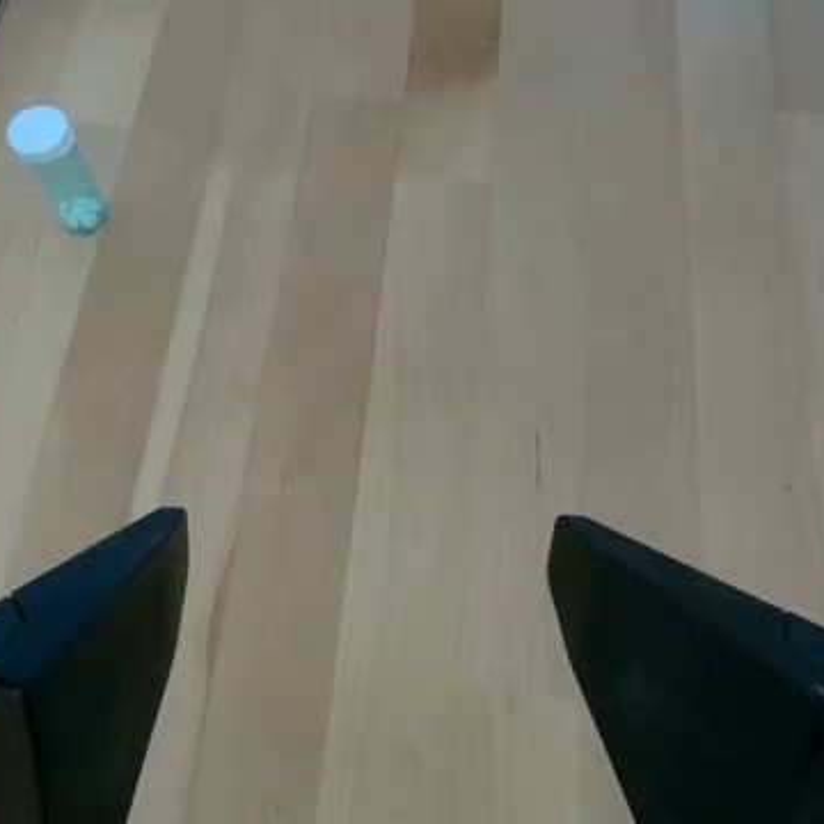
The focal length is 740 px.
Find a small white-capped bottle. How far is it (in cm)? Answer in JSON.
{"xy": [40, 129], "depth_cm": 31.7}
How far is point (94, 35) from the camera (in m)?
0.421
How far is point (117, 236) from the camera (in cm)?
37.0
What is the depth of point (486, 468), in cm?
31.5
